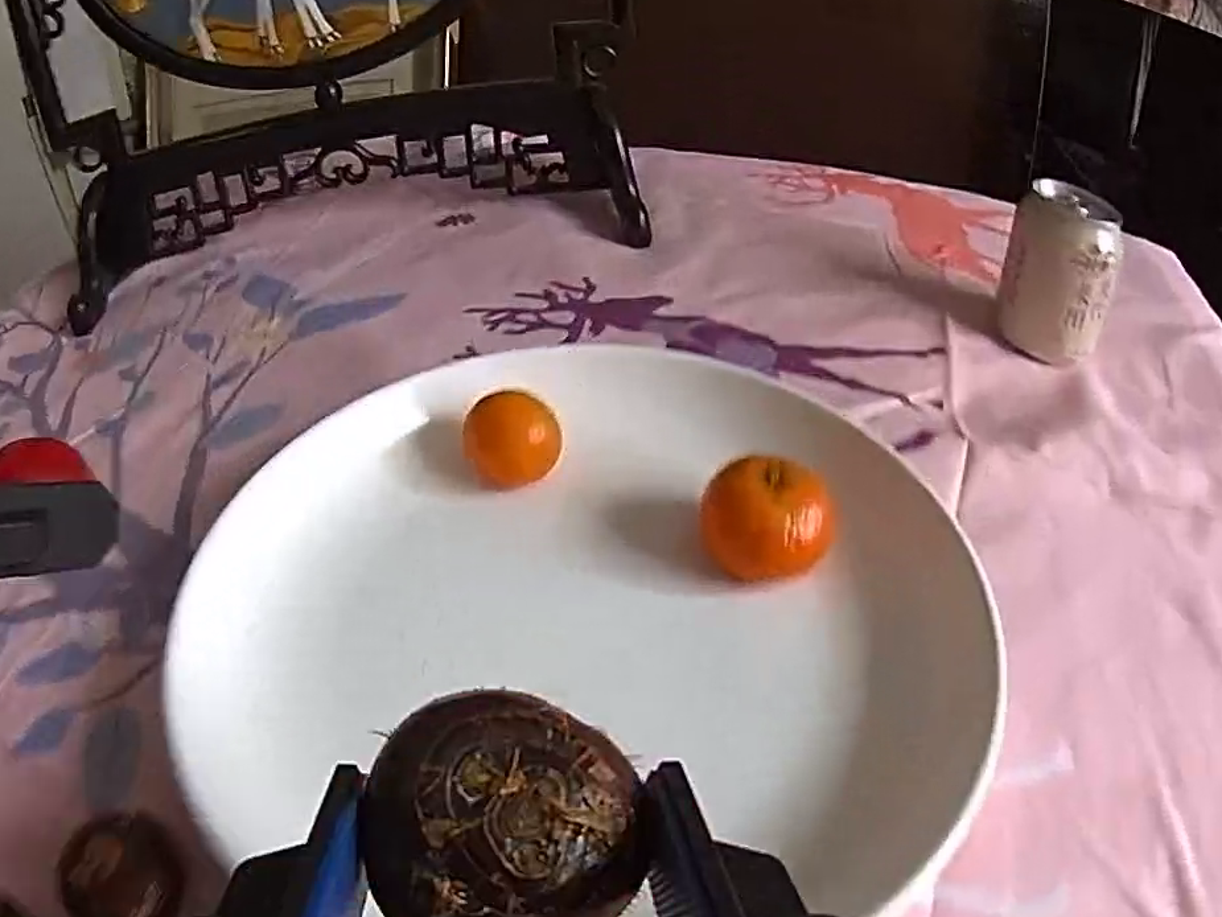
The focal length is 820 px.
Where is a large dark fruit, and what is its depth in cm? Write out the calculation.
Location: (500, 813)
Endpoints: (361, 827), (632, 827)
Span in pixels = 632 - 361 = 271 px
Physical span ~ 3.7 cm
Distance from the camera = focal length * physical span / span in pixels = 820 * 3.7 / 271 = 11.2 cm
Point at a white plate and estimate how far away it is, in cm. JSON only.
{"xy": [830, 711], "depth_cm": 23.1}
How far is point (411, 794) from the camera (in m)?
0.106
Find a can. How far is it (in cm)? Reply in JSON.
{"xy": [1065, 239], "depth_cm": 31.2}
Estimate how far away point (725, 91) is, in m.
0.952
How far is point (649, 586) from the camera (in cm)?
27.0
